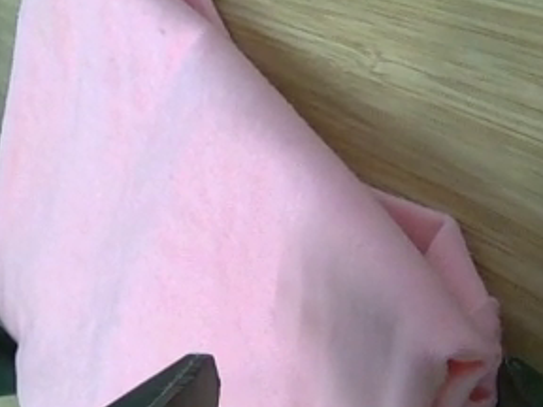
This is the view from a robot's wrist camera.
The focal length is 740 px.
Compute the depth of the spot at pixel <212, 147> in camera coordinates.
A. 9.5 centimetres B. 19.1 centimetres
Answer: B
How far from the camera would you say the spot at pixel <530, 174> is?
A. 13.7 centimetres B. 27.6 centimetres
Answer: A
What's the distance to the spot at pixel <55, 402> from the camera position?
A. 43.9 centimetres B. 28.5 centimetres
Answer: B
What's the distance to the spot at pixel <508, 225> from the camera position?
A. 14.1 centimetres B. 20.6 centimetres
Answer: A
Quick one: the spot at pixel <542, 311> or the spot at pixel <157, 236>, which is farther out from the camera?
A. the spot at pixel <157, 236> B. the spot at pixel <542, 311>
Answer: A
What's the range from the camera to the spot at pixel <272, 200>?
A. 17.3 centimetres B. 83.6 centimetres C. 183.5 centimetres D. 38.1 centimetres
Answer: A
How far does the spot at pixel <212, 147> sit from the spot at pixel <272, 200>?
A. 0.3 centimetres B. 2.6 centimetres C. 1.3 centimetres D. 0.6 centimetres
Answer: B
